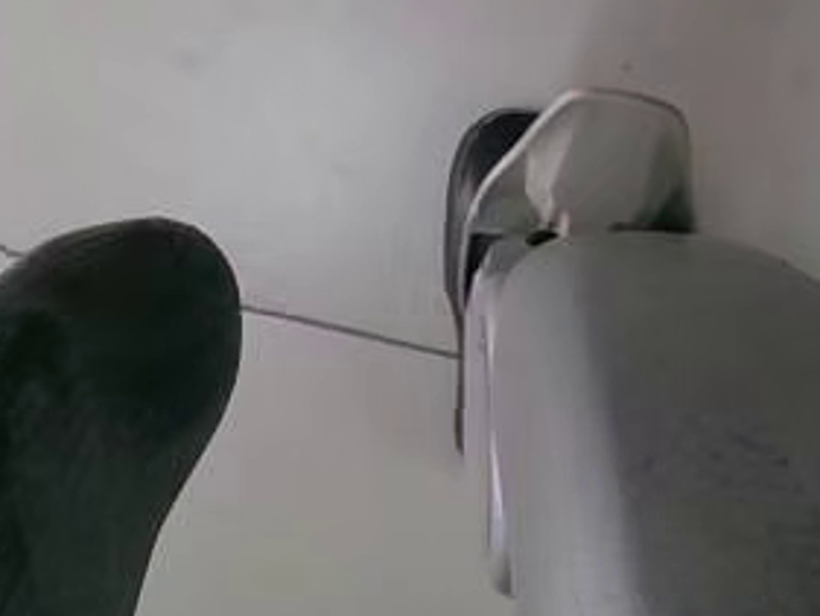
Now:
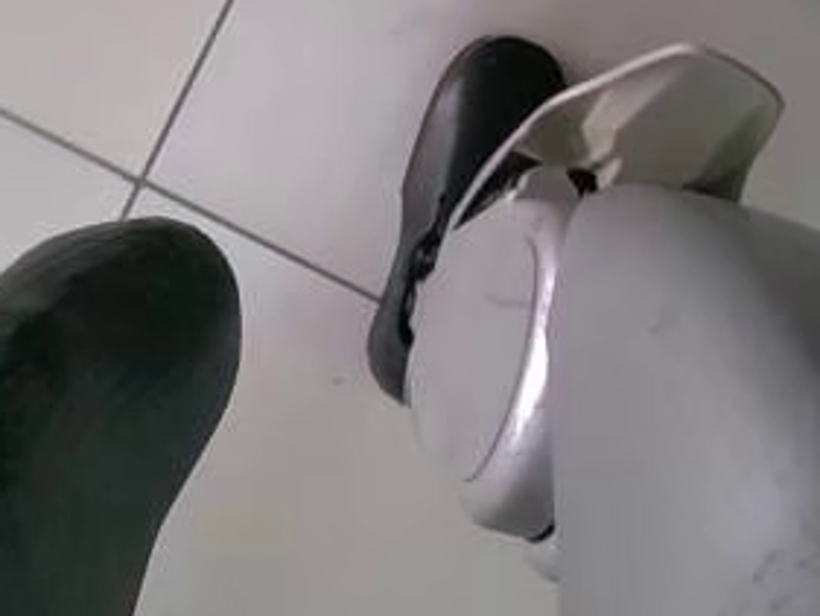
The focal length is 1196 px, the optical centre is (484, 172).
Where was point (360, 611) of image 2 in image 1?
hidden
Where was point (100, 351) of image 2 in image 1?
on the gripper
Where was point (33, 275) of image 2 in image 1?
on the gripper
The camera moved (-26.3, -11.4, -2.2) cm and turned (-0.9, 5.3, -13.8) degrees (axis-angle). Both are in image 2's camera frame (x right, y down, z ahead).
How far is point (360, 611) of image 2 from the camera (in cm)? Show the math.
In image 1: hidden, so can't triangulate
Depth by eye ~ 62.8 cm
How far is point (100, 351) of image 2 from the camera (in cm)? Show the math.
In image 1: it moves with the camera, so can't triangulate
Depth by eye ~ 7.9 cm
